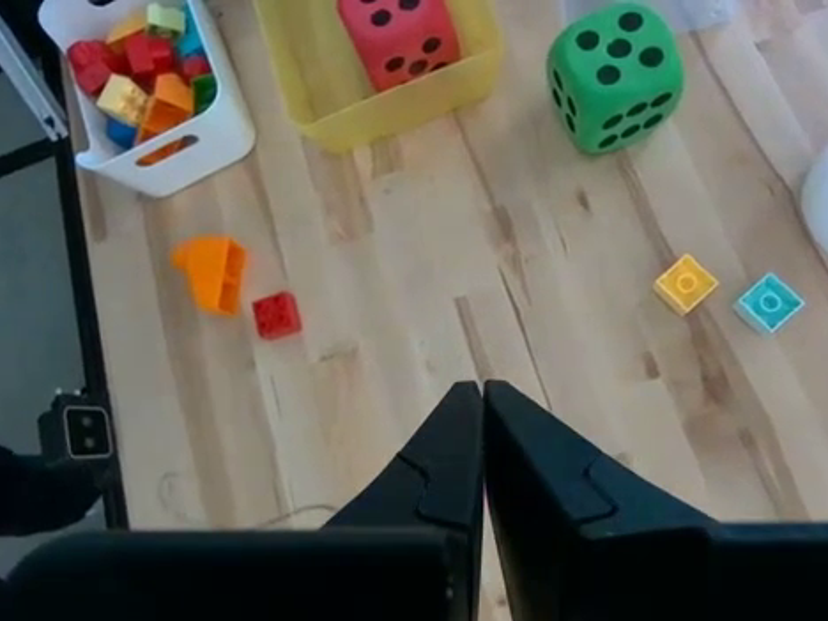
<question>Exceeds 1 in in width: the teal block at (770,303)?</question>
<answer>Yes</answer>
<question>Exceeds 4 in in width: the small yellow block at (683,285)?</question>
<answer>No</answer>
<question>Of the yellow plastic block at (122,103) and the small yellow block at (683,285), which one is farther from the camera?</question>
<answer>The yellow plastic block</answer>
<question>Compute the depth of the teal block at (770,303) in camera coordinates.</question>
<answer>16.3 in</answer>
